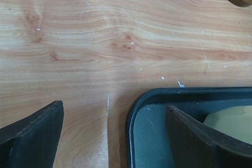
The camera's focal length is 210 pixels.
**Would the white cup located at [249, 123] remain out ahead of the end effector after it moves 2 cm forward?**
No.

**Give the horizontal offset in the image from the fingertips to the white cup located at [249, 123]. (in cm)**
About 11.8 cm to the right, I think.

